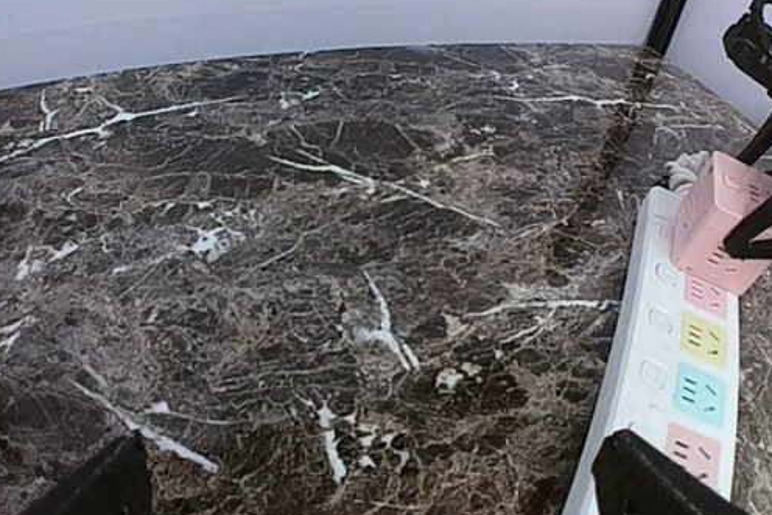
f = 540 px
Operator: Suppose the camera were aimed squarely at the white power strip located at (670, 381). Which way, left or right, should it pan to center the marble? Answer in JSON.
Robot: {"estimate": "left"}
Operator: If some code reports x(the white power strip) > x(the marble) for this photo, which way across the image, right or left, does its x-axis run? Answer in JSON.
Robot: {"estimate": "right"}
